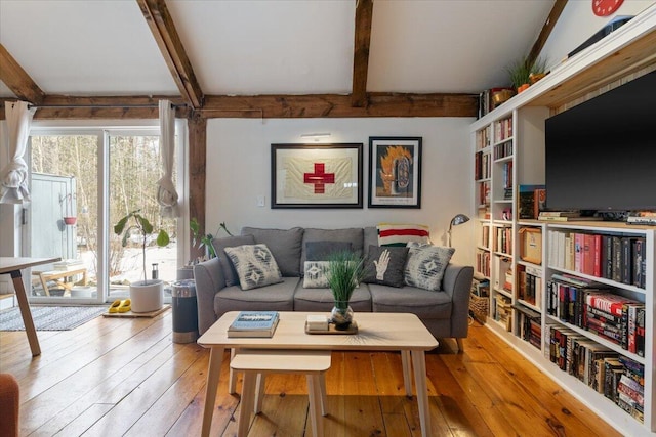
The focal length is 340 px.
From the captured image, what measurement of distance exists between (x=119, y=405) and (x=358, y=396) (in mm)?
1354

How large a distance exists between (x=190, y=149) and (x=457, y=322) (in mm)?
3172

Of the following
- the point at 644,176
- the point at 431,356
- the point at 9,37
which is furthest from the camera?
the point at 9,37

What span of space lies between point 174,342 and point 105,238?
1.86 metres

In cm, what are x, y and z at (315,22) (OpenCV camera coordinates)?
(-11, -172, 295)

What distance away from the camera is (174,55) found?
3086 millimetres

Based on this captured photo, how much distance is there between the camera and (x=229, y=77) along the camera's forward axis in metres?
3.49

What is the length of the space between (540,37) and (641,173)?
1847 millimetres

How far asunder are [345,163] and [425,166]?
0.86 m

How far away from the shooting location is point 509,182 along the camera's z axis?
2.95 metres

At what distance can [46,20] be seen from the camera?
121 inches

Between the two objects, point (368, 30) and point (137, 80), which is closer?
point (368, 30)

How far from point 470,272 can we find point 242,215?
2374mm

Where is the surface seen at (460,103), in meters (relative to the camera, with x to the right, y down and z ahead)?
(1.41, -1.22, 3.59)

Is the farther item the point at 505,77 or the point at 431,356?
the point at 505,77

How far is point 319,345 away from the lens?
5.06ft

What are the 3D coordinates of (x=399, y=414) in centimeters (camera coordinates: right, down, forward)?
(39, 107, 183)

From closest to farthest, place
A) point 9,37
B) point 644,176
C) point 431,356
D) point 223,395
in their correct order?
1. point 644,176
2. point 223,395
3. point 431,356
4. point 9,37

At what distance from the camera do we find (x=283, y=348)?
1564 millimetres

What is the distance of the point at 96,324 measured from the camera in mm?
3176

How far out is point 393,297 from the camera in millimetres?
2590

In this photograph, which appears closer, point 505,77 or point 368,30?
point 368,30

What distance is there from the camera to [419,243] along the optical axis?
10.4ft
